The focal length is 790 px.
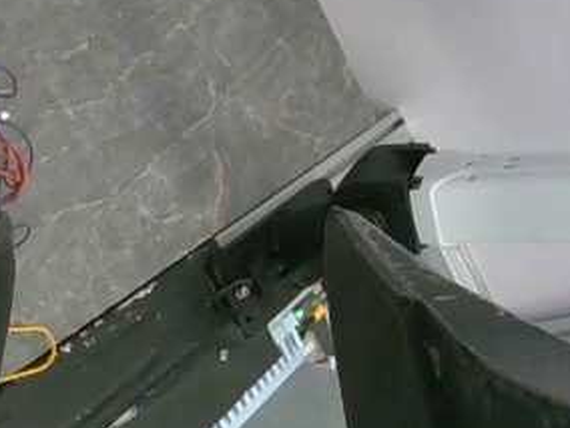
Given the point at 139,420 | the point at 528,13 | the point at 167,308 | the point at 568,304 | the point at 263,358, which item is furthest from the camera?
the point at 568,304

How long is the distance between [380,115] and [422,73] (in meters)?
0.066

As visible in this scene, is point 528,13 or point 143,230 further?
point 528,13

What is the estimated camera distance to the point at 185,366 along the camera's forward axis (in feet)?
1.892

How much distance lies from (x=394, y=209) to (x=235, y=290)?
138 mm

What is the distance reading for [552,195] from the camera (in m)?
0.545

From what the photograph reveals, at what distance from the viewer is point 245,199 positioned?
2.248 feet

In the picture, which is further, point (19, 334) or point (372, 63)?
point (372, 63)

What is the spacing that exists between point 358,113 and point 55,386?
49.1 centimetres

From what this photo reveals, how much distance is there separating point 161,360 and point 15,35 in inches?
9.99

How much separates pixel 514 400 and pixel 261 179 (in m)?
0.645

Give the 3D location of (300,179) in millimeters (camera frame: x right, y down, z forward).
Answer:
(13, -33, 756)

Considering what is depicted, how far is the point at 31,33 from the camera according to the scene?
21.46 inches

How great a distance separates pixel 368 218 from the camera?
606 millimetres

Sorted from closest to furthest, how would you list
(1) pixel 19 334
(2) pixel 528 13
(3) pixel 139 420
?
1. (1) pixel 19 334
2. (3) pixel 139 420
3. (2) pixel 528 13

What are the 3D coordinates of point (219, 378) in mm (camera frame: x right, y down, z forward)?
(-50, 122, 602)

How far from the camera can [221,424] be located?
592 mm

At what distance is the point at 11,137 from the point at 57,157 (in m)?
0.038

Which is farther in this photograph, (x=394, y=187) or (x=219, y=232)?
(x=219, y=232)

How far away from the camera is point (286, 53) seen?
0.795 meters

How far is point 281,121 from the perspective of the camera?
2.483 feet

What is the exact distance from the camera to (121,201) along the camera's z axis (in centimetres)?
57.3

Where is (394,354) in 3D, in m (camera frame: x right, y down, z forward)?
(0.014, 0.018, 0.106)
